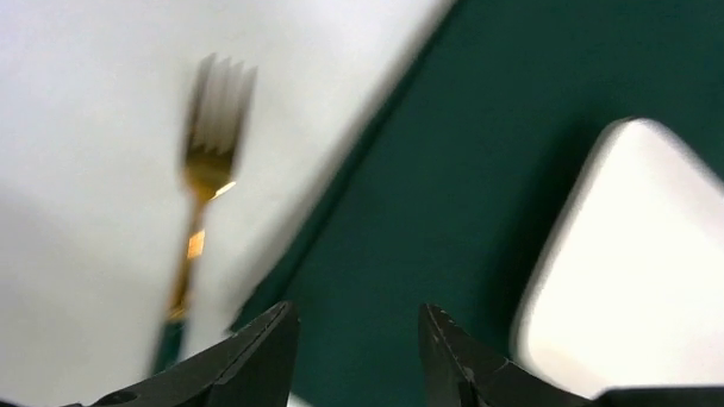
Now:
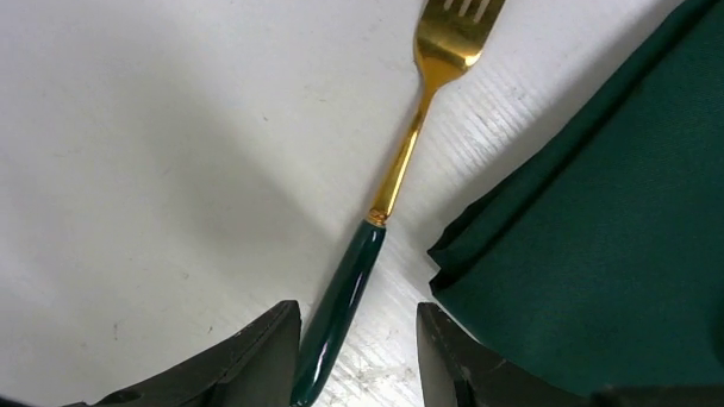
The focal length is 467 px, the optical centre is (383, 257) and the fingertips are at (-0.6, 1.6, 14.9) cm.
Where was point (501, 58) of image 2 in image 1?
[252, 175]
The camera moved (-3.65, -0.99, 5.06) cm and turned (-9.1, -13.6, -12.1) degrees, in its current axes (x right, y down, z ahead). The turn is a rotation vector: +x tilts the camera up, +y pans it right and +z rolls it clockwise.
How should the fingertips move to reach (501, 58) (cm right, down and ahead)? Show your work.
Same point in image 1: (252, 175)
Lens distortion: small
Without the rotation = (252, 175) rotated by (9.1, 13.6, 12.1) degrees = (390, 85)
Parallax in x = 390 − 501 = -111 px
Pixels from centre = 390 − 383 = 7 px
Depth = (focal length × move right − pixels from centre × move ahead) ÷ parallax = (467 × (-3.65) − 7 × 5.06) ÷ (-111) = (-1704.55 − 35.42) ÷ (-111) = -1739.97 ÷ (-111) = 15.7 cm
Right of the camera = (x − centre x) × depth ÷ focal length = (501 − 383) × 15.7 ÷ 467 = 4.0 cm
Down from the camera = (y − centre y) × depth ÷ focal length = (58 − 257) × 15.7 ÷ 467 = -6.7 cm
From the fingertips = (right, down, depth) − fingertips = (4.0, -6.7, 15.7) − (-0.6, 1.6, 14.9) = (4.6, -8.3, 0.8) cm
Between the fingers? no
